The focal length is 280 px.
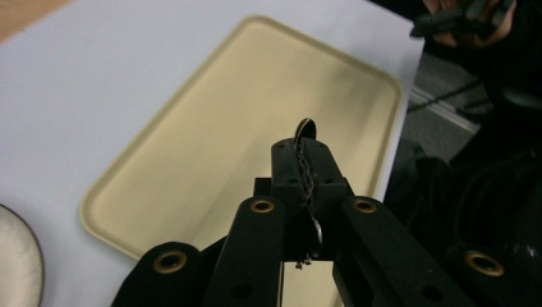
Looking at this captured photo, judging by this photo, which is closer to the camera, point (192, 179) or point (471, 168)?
point (192, 179)

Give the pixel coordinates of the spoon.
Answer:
[306,128]

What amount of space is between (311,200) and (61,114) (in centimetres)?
34.0

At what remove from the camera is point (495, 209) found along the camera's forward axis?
0.292 metres

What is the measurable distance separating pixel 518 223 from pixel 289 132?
9.92 inches

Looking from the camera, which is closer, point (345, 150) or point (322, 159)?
point (322, 159)

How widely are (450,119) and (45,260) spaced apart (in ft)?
4.963

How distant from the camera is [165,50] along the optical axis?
15.06 inches

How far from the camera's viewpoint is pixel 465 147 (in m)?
0.523

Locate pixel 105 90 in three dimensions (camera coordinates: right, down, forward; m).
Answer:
(-0.201, -0.077, 0.334)

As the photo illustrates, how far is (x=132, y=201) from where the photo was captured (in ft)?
0.906

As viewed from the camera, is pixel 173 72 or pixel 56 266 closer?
pixel 56 266

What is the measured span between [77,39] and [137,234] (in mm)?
282

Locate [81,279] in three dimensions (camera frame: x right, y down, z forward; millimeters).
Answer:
(-164, 109, 238)

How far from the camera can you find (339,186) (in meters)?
0.080

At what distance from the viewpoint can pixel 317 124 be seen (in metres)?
0.367

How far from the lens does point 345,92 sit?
0.405 metres

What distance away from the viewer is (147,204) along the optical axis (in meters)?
0.278

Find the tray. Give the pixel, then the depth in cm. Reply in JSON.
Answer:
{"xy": [211, 140], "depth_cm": 32.7}
